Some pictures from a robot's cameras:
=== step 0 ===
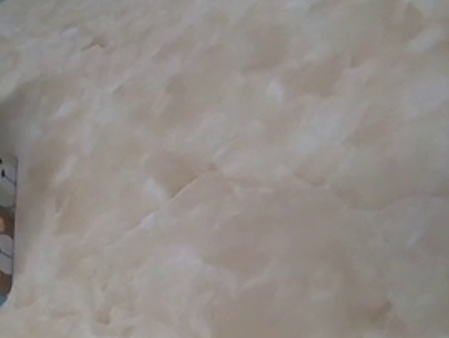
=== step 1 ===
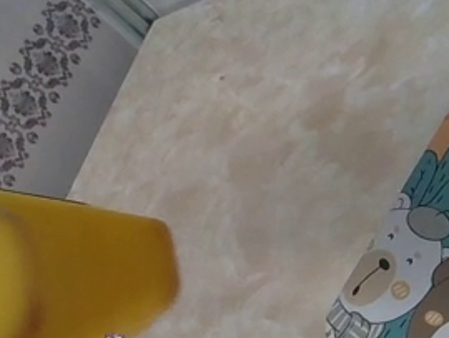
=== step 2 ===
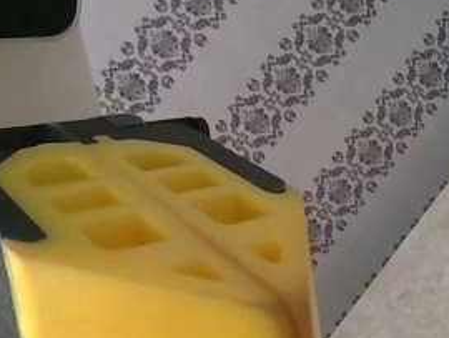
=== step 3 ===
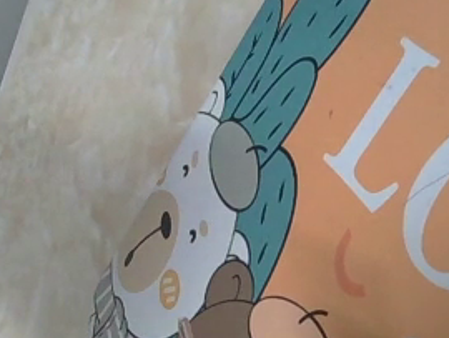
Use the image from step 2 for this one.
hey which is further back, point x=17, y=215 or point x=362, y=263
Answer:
Point x=362, y=263 is further away.
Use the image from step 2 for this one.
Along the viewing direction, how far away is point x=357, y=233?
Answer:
Somewhere near 79.4cm.
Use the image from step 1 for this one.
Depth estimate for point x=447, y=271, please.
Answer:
25.0cm, roughly.
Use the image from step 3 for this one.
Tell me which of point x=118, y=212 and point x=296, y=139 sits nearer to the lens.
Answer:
Point x=296, y=139 sits closer.
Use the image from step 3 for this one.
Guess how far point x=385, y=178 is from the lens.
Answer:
About 10.3cm.
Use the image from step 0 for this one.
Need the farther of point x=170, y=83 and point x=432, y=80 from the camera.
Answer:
Point x=170, y=83 is farther.
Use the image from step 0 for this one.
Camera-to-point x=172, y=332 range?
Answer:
Around 30.8cm.
